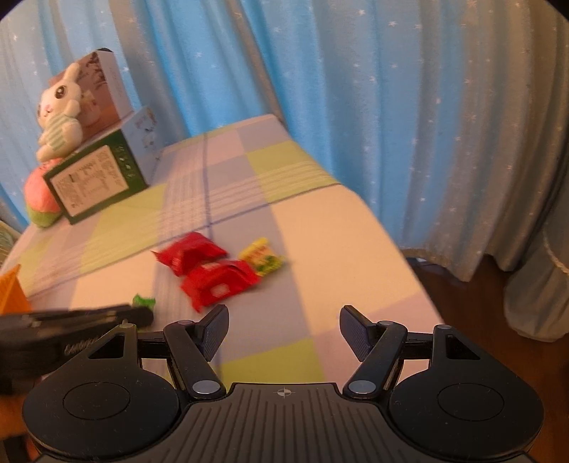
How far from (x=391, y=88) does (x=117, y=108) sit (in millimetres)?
664

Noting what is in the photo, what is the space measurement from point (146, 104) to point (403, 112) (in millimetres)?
691

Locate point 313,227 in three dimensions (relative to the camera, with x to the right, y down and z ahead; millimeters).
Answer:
(31, -19, 275)

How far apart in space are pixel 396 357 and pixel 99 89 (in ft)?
2.079

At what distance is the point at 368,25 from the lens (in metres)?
0.436

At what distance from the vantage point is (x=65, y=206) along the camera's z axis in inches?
15.49

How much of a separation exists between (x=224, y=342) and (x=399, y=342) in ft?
0.517

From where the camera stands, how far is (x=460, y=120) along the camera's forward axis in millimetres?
608

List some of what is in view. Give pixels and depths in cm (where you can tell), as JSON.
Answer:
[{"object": "green candy", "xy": [143, 301], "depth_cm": 21.7}, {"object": "red packets", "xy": [218, 285], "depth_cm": 22.4}, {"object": "plush rabbit", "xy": [59, 114]}]

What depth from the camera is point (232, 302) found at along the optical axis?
22.9 cm

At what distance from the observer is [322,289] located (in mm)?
220

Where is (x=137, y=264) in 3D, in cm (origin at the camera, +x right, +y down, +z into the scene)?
(-17.9, 2.2, 29.2)

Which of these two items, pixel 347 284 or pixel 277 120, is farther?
pixel 277 120

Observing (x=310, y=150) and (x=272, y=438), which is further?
(x=310, y=150)

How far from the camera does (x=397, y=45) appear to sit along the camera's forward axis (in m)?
0.485

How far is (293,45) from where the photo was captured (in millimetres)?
525

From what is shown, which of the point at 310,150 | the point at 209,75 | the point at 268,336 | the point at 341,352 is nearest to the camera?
the point at 341,352

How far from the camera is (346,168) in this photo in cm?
77.2
